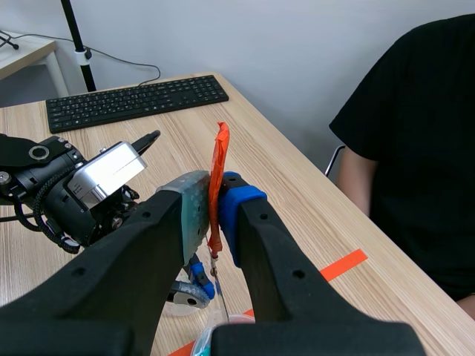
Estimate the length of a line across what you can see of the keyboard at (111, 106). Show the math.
Physical span ≈ 41.3 cm
Edge pixels: (48, 117), (222, 88)
Span in pixels = √((222 − 48)² + (117 − 88)²) = 176 px
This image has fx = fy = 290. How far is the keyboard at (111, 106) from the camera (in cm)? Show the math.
Depth = focal length × physical span / span in pixels = 290 × 41.3 / 176 = 68.1 cm
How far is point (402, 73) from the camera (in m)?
0.553
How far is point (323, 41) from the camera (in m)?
0.756
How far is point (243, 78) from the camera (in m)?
0.863
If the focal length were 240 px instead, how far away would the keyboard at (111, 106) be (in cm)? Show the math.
Depth = focal length × physical span / span in pixels = 240 × 41.3 / 176 = 56.3 cm
